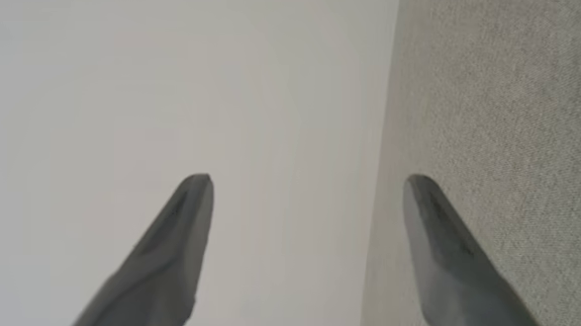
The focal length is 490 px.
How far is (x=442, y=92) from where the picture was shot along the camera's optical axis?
284 mm

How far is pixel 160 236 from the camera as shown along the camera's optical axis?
0.093 meters

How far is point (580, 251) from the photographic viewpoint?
0.567 ft

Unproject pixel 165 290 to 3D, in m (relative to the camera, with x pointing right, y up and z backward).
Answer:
(-0.021, -0.022, -0.088)

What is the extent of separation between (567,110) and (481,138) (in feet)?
0.226

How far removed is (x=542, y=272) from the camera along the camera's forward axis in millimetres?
196

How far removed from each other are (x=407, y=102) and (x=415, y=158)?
0.147ft

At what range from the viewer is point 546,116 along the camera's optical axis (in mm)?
181

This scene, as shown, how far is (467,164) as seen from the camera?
25.5cm

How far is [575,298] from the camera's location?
0.587ft

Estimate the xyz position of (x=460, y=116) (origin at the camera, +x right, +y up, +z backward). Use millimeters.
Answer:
(91, 25, -261)

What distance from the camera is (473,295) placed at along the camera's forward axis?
0.077 meters

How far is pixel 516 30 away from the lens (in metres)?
0.195

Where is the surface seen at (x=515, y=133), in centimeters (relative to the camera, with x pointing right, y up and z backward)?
(9.4, 1.2, -20.4)
